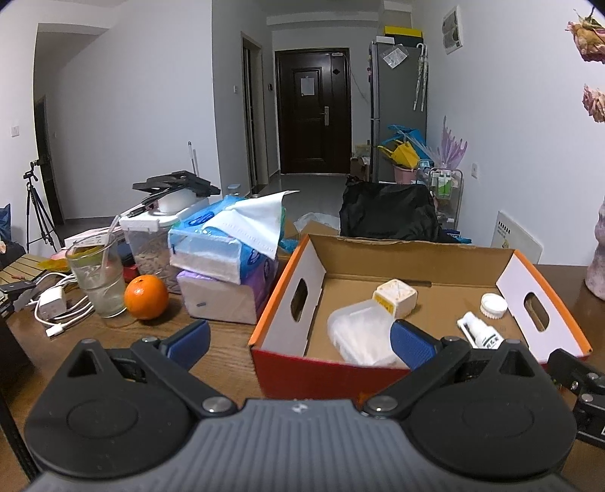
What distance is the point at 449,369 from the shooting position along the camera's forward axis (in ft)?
0.24

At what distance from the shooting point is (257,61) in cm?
321.3

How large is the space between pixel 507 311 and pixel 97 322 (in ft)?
1.92

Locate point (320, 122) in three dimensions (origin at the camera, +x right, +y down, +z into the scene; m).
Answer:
(0.298, -2.039, 4.106)

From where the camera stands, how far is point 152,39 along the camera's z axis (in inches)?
73.69

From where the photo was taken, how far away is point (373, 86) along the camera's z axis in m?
2.33

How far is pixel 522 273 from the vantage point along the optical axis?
0.30 m

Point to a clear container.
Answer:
(151, 242)

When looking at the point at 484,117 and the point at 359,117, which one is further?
the point at 359,117

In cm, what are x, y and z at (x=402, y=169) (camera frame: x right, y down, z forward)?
(89.7, -73.5, 234.0)

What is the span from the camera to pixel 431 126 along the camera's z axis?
2.25m

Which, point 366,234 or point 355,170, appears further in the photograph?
point 355,170

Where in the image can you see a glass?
(98, 276)

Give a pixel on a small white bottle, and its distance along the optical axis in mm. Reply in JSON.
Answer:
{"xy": [478, 333], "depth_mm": 262}

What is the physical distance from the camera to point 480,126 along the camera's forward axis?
130.7cm

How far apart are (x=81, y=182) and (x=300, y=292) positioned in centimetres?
372.9

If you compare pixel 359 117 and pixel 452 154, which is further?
pixel 359 117

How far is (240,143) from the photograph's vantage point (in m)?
2.97

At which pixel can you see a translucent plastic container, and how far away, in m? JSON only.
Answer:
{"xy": [359, 329], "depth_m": 0.260}

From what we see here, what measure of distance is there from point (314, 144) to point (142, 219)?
4.31m

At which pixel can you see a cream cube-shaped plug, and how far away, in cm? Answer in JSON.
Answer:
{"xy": [395, 297], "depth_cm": 31.4}

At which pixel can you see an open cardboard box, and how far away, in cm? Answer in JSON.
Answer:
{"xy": [287, 273], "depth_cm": 30.0}

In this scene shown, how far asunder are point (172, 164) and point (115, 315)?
250.7cm
